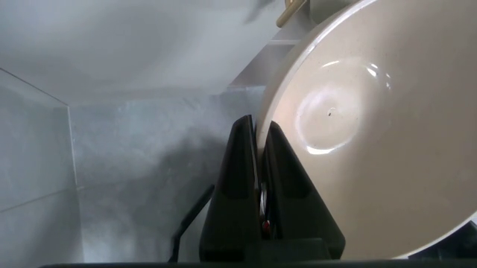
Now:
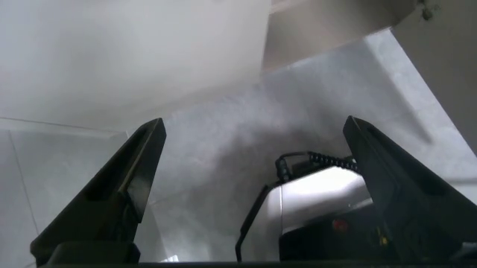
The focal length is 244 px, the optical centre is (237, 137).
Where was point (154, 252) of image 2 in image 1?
[71, 242]
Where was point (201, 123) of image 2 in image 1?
[154, 118]
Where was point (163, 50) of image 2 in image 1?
[184, 47]
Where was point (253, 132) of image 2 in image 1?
[201, 137]
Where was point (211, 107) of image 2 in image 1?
[167, 105]
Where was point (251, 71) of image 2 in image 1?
[222, 84]
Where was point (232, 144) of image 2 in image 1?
[180, 145]
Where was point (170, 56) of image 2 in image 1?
[183, 53]
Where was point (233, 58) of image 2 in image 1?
[221, 69]
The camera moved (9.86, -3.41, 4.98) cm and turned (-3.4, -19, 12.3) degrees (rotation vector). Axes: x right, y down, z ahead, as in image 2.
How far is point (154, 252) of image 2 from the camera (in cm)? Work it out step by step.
In image 1: (71, 242)
Lens distortion: small
Without the rotation = (71, 242) rotated by (3.4, 19, -12.3) degrees = (192, 233)
Parallax in x = 192 - 154 = 38 px
Pixels from centre = 192 - 237 = -45 px
Depth = (focal length * move right - pixels from centre * move ahead) / parallax = (244 * 9.86 - (-45) * 4.98) / 38 = (2405.84 - (-224.1)) / 38 = 2629.94 / 38 = 69.2 cm
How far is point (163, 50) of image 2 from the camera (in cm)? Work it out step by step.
In image 1: (184, 47)
Lens distortion: small
Without the rotation = (184, 47) rotated by (3.4, 19, -12.3) degrees = (246, 38)
Parallax in x = 246 - 163 = 83 px
Pixels from centre = 246 - 237 = 9 px
Depth = (focal length * move right - pixels from centre * move ahead) / parallax = (244 * 9.86 - 9 * 4.98) / 83 = (2405.84 - 44.82) / 83 = 2361.02 / 83 = 28.4 cm
